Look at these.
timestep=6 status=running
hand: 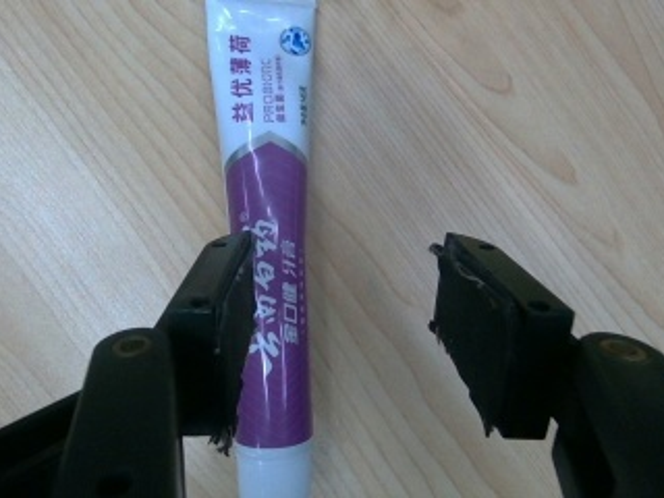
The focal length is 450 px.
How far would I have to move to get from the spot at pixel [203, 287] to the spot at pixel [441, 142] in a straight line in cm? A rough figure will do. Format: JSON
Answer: {"estimate_cm": 15}
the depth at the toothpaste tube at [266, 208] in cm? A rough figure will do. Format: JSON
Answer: {"estimate_cm": 16}
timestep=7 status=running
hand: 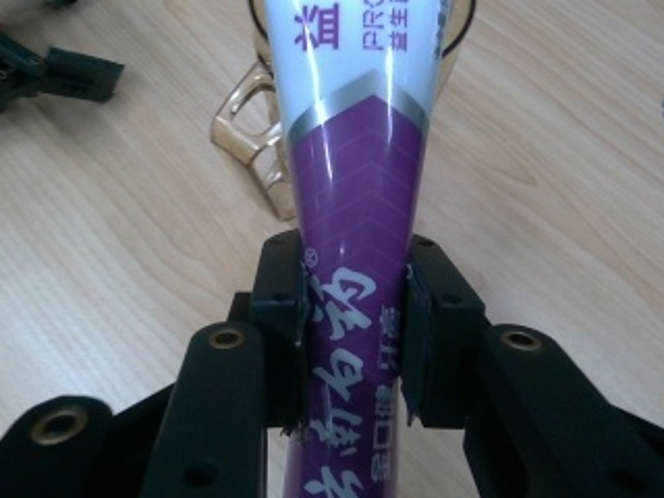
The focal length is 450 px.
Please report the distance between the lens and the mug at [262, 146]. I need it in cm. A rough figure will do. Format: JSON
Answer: {"estimate_cm": 15}
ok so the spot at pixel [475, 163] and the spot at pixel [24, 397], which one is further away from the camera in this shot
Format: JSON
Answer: {"estimate": "spot at pixel [475, 163]"}
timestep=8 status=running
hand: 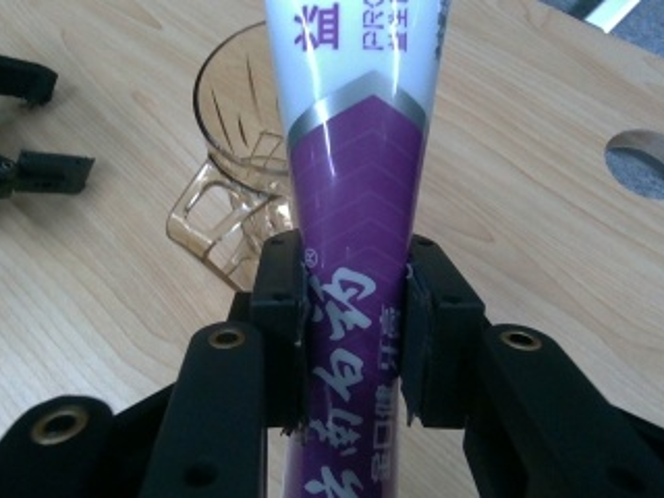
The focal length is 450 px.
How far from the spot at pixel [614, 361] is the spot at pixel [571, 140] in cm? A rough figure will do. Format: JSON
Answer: {"estimate_cm": 13}
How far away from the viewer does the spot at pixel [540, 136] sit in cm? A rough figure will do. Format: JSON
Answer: {"estimate_cm": 28}
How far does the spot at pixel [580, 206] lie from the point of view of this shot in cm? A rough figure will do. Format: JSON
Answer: {"estimate_cm": 26}
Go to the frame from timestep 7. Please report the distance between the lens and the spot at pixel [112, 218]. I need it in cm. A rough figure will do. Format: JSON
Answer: {"estimate_cm": 23}
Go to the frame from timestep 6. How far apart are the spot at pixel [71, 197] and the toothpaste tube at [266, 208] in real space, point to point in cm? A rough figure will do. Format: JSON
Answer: {"estimate_cm": 8}
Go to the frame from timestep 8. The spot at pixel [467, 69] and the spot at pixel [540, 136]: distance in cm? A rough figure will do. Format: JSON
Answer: {"estimate_cm": 7}
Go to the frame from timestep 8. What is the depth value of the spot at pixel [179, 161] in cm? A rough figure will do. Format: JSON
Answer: {"estimate_cm": 28}
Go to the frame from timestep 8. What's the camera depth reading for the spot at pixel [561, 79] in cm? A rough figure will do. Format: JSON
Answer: {"estimate_cm": 30}
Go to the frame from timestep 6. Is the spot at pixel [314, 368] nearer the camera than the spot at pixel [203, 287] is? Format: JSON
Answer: {"estimate": false}
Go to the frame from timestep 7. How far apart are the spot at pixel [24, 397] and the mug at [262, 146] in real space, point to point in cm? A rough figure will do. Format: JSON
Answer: {"estimate_cm": 16}
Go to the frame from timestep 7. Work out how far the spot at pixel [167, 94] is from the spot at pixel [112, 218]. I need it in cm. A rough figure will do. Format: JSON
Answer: {"estimate_cm": 8}
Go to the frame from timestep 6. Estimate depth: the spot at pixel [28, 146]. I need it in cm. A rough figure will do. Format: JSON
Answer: {"estimate_cm": 17}
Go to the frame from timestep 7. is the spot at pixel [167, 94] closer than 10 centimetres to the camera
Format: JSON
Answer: {"estimate": false}
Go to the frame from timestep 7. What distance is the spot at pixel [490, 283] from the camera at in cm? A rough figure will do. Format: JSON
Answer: {"estimate_cm": 22}
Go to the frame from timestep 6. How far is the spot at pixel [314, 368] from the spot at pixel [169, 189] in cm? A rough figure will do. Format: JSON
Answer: {"estimate_cm": 9}
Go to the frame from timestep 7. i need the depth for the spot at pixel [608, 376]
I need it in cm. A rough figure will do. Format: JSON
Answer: {"estimate_cm": 21}
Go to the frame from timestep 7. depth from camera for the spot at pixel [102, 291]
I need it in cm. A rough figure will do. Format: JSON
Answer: {"estimate_cm": 21}
